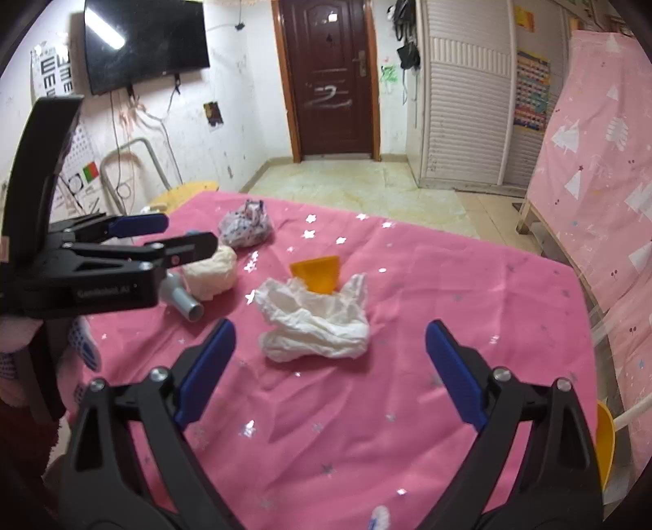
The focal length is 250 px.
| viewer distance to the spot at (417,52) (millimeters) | 1190 |
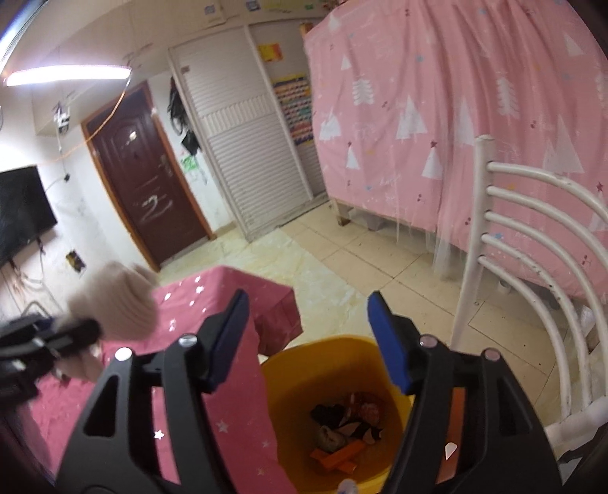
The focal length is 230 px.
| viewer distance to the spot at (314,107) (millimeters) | 1440 |
